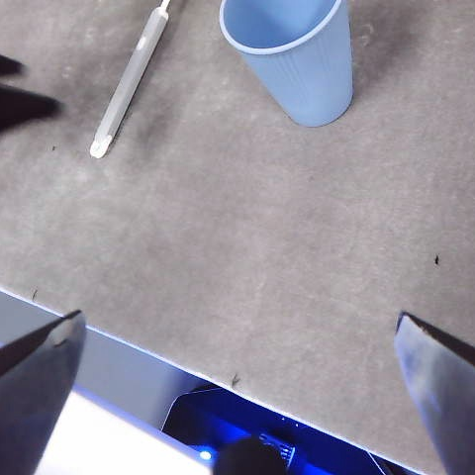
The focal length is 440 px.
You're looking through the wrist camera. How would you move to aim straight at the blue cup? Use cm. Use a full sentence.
To line the gripper up with the blue cup, it should move 4.3 cm right and 6.6 cm up.
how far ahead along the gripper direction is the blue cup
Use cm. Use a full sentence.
In the pointing direction, the distance still to close between the jaws and the blue cup is 19.1 cm.
